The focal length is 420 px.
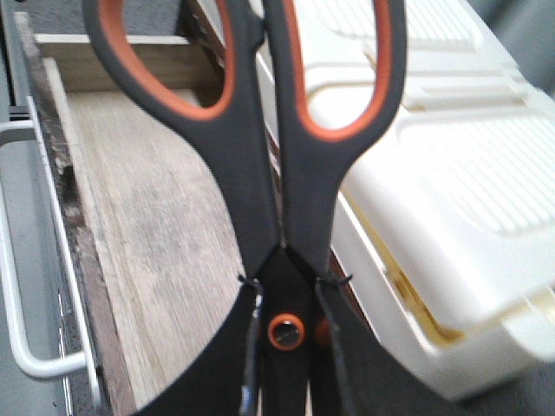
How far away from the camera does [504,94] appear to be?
1.076 feet

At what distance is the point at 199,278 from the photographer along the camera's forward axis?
1.008 feet

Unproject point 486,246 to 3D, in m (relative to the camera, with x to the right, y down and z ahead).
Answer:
(0.099, 0.023, 0.206)

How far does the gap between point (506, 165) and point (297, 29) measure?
21.8 cm

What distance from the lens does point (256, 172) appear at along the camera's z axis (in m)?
0.098

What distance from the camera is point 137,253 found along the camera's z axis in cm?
30.2

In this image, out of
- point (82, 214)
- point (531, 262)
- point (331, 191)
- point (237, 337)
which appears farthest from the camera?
point (82, 214)

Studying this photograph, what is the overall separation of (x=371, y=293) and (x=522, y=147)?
0.493 feet

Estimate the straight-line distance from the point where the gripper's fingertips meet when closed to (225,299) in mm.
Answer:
195

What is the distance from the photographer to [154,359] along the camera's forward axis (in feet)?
0.862

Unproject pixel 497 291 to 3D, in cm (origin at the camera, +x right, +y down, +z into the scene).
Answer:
(9.5, 4.1, 18.9)

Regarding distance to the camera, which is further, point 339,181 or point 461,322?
point 461,322

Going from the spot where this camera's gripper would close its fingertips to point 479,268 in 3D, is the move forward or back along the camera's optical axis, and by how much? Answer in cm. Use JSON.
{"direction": "forward", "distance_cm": 7.6}

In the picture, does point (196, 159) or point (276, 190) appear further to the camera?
point (196, 159)

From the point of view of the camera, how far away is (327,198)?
0.106 m

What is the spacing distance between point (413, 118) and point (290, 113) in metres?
0.183

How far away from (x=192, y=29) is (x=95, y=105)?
0.109 metres

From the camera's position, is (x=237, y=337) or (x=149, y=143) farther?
(x=149, y=143)

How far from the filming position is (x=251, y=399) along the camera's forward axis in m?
0.071

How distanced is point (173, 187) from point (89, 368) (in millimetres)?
171

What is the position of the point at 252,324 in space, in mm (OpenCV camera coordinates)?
(-6, 26, 89)

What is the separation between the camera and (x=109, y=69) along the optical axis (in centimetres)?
9.0

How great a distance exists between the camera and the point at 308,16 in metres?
0.289

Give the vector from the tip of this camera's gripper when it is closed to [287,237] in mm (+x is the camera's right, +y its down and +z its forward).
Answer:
(1, -22, -12)

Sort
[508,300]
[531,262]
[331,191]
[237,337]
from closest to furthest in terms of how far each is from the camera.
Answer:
[237,337], [331,191], [508,300], [531,262]

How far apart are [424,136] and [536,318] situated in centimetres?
11.3

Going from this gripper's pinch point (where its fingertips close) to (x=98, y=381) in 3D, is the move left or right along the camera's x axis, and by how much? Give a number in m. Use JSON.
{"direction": "left", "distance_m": 0.086}
